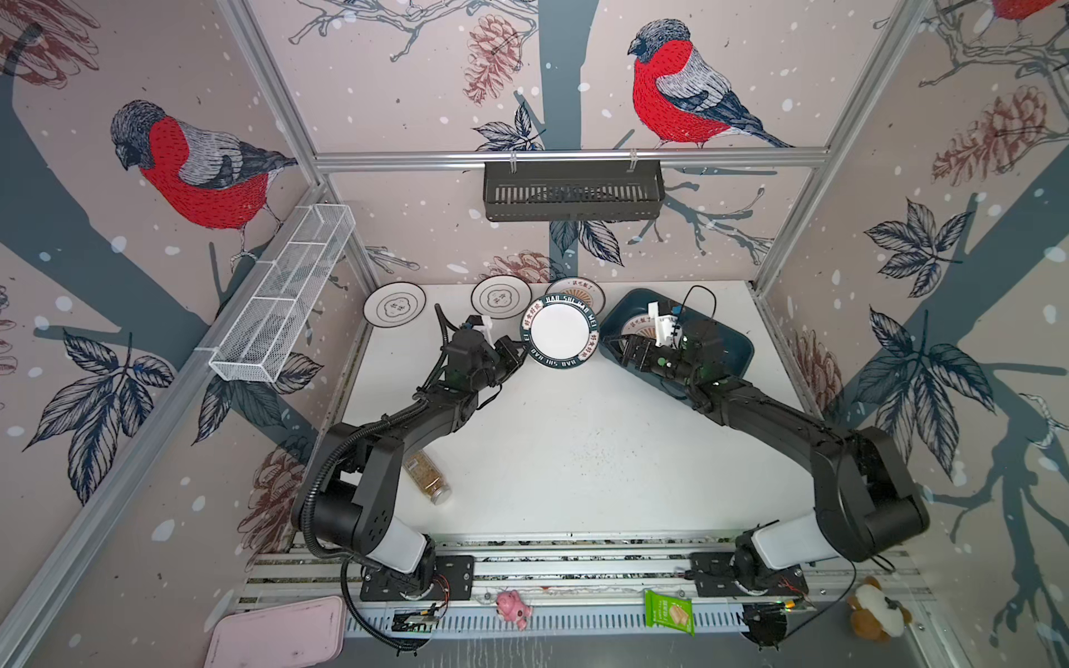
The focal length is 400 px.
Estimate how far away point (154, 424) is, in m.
0.556
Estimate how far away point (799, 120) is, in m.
0.893
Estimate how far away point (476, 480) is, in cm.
86.6
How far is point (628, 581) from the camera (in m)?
0.751
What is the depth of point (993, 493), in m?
0.605
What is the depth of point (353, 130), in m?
0.904
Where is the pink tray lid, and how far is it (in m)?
(306, 630), 0.679 m
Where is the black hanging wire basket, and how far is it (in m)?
(632, 190), 0.952 m
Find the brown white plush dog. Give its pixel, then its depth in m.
(876, 618), 0.680 m
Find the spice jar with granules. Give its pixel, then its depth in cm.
(430, 482), 81.7 cm
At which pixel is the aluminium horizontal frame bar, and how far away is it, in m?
(323, 157), 0.938 m
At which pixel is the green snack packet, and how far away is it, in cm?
(672, 612), 69.6 cm
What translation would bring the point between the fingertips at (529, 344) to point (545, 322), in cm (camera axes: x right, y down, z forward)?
3.4, -4.9, 2.8
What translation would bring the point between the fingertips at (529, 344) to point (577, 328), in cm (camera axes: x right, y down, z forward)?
10.6, -3.5, 2.8
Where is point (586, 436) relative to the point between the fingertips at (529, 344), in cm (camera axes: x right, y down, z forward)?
12.7, 21.3, 3.7
